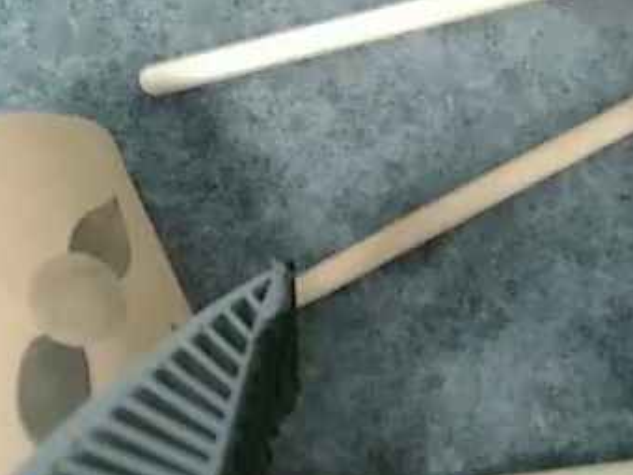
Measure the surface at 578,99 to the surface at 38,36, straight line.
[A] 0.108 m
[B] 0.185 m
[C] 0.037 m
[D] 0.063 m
A
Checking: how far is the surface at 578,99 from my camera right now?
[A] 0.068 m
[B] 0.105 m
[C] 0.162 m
C
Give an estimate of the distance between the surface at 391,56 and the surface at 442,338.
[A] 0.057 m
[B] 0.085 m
A
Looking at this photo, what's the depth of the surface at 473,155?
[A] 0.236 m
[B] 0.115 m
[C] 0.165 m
C
